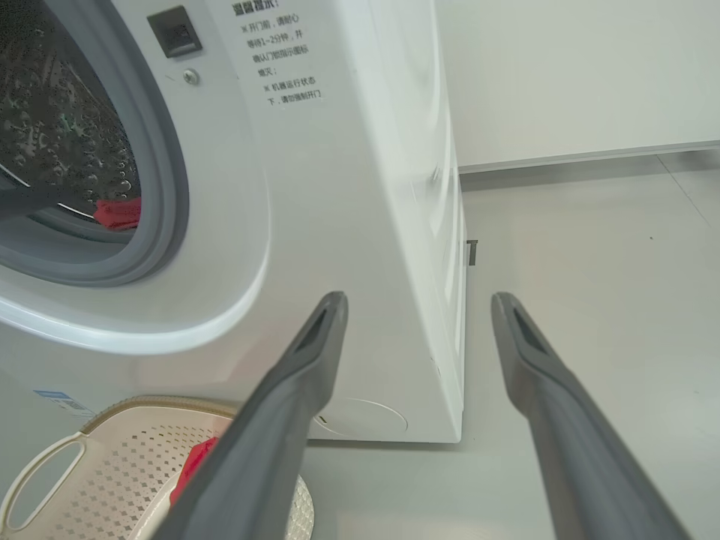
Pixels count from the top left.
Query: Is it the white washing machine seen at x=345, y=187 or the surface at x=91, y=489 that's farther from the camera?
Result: surface at x=91, y=489
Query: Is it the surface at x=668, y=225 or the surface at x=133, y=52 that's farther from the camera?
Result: surface at x=668, y=225
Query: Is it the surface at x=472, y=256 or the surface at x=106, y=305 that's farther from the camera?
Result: surface at x=472, y=256
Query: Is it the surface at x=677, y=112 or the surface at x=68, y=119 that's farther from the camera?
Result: surface at x=677, y=112
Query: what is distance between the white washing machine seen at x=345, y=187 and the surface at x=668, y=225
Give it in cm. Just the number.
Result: 63.0
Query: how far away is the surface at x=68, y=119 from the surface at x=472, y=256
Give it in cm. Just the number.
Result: 58.8
